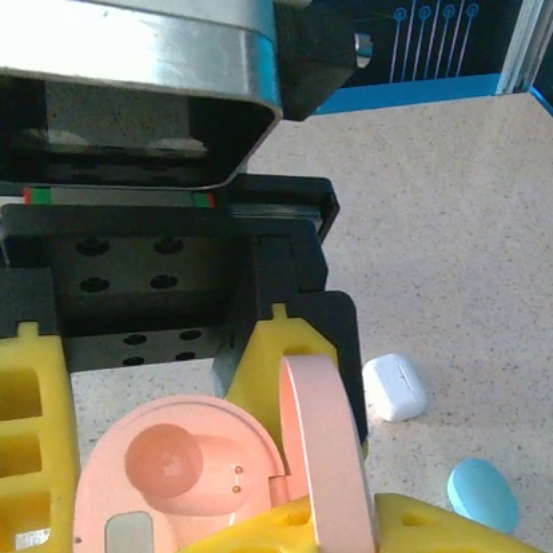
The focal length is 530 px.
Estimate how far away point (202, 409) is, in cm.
10.6
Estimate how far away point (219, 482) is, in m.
0.105
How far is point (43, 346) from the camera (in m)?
0.104
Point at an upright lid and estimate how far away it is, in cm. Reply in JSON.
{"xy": [325, 468], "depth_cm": 7.4}
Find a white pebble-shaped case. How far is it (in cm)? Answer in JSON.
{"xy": [394, 386], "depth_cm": 43.4}
